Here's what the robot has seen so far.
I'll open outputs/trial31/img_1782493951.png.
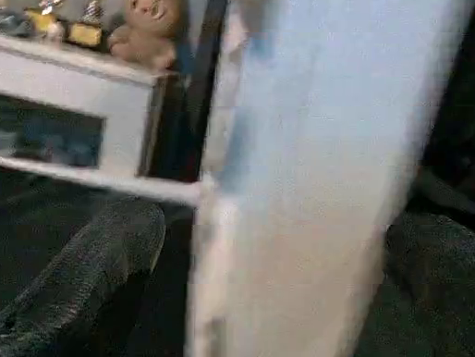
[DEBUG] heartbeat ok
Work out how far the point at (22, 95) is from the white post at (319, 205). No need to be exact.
64 cm
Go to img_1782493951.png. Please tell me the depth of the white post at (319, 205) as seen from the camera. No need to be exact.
9 cm
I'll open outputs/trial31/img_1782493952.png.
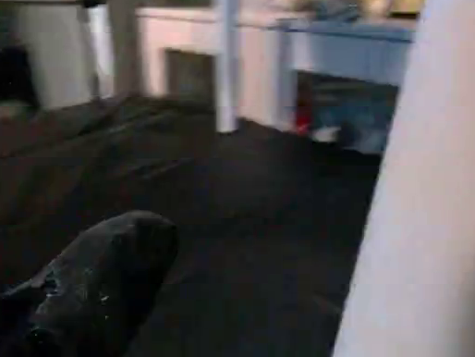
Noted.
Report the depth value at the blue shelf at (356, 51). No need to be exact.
59 cm
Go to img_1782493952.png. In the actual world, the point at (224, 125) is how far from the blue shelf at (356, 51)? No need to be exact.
25 cm
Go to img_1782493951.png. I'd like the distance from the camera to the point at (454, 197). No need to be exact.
92 cm
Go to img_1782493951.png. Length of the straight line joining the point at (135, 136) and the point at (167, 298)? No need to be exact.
35 cm
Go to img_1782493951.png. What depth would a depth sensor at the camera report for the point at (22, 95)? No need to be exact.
60 cm
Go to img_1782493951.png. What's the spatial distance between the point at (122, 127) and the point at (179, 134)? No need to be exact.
12 cm
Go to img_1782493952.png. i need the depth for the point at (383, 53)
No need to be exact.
57 cm
